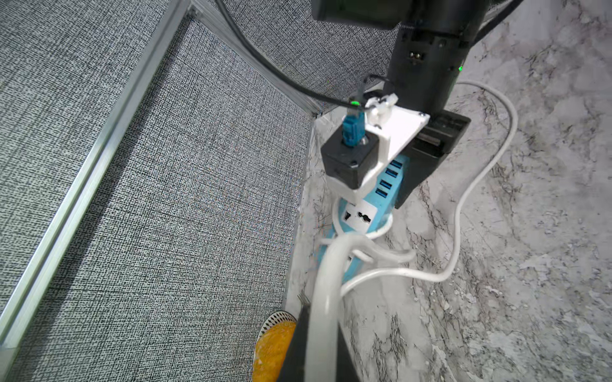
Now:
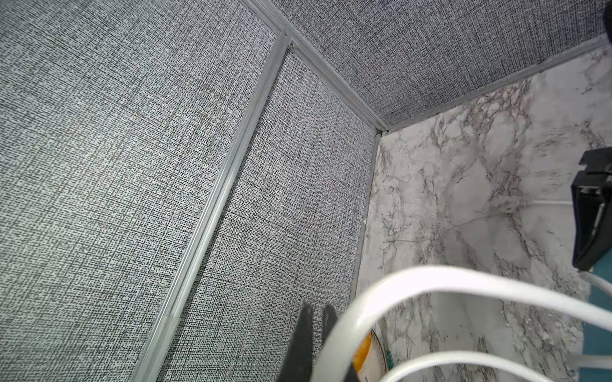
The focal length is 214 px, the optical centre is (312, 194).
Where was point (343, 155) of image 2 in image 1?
[273, 139]
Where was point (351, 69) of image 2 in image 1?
[271, 44]
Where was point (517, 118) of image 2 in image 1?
hidden
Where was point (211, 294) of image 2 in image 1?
[87, 311]
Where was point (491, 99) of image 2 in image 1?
hidden
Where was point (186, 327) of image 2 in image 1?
[47, 357]
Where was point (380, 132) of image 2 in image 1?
[315, 115]
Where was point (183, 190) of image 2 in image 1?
[32, 185]
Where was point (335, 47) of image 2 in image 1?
[248, 16]
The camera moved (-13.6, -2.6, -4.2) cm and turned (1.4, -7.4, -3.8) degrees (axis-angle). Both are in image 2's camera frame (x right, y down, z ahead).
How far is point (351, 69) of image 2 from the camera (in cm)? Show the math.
In image 1: (271, 44)
Lens distortion: small, but non-square pixels can throw off triangulation
Estimated depth ≈ 69.3 cm
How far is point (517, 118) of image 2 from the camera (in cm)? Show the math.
In image 1: hidden, so can't triangulate
Estimated depth ≈ 49.8 cm
